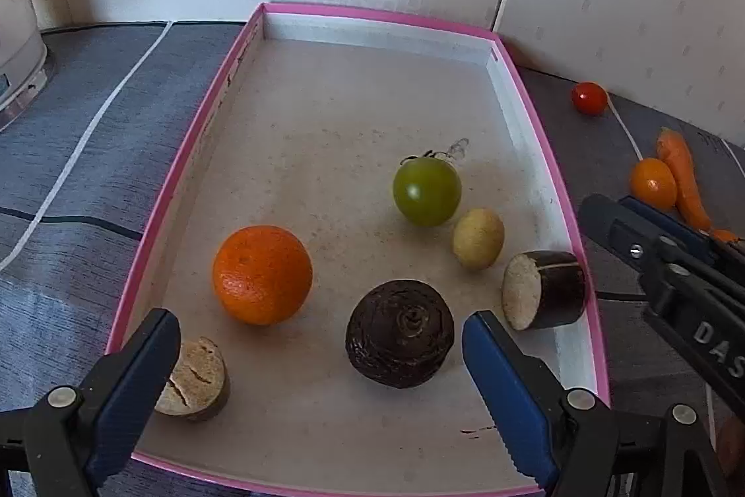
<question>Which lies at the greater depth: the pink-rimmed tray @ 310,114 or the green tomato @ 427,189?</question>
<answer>pink-rimmed tray</answer>
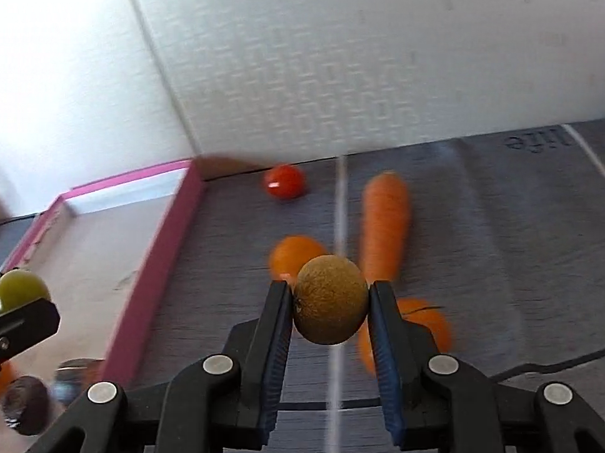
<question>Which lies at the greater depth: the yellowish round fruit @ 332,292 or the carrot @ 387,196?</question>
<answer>carrot</answer>
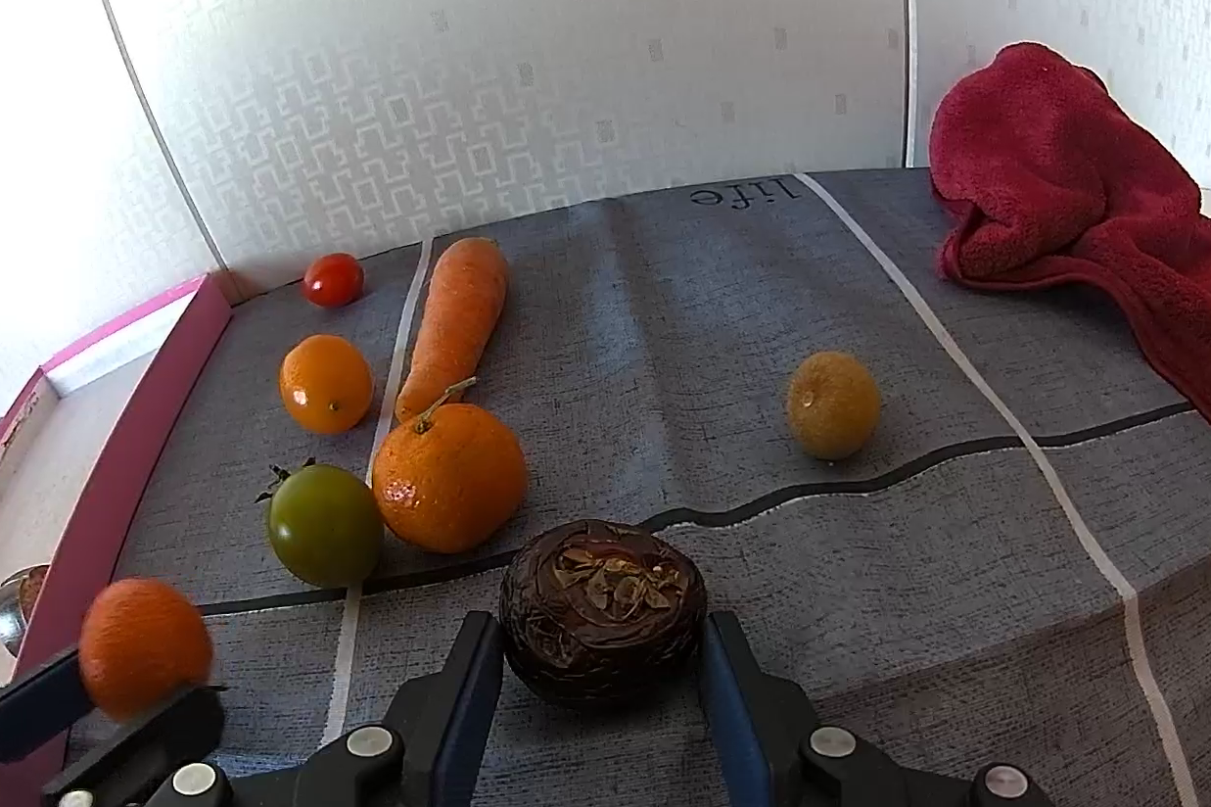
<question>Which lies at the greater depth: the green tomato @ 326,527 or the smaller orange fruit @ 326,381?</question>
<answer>smaller orange fruit</answer>
